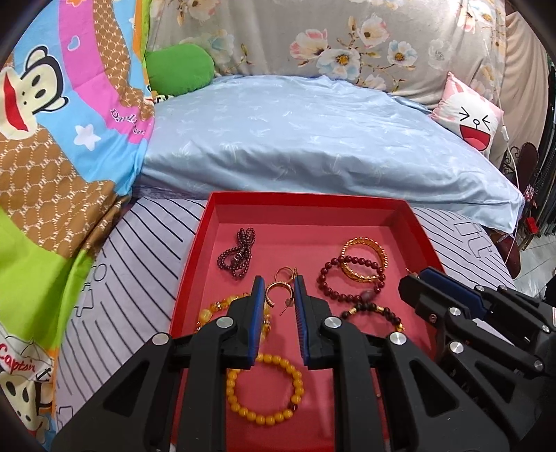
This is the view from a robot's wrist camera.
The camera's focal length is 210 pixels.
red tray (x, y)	x=195, y=257
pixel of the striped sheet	x=146, y=243
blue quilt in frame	yes
